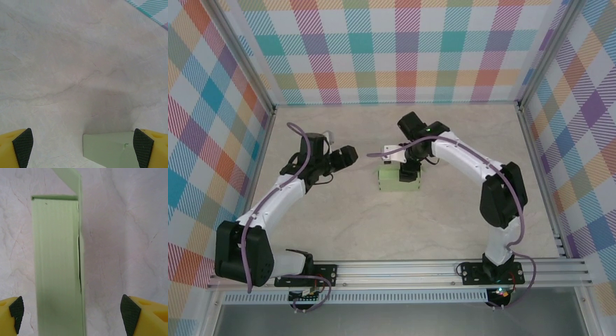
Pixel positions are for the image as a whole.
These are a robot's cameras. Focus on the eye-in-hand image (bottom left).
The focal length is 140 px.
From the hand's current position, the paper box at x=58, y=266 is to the left.
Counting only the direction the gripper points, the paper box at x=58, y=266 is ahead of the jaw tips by 3 cm.
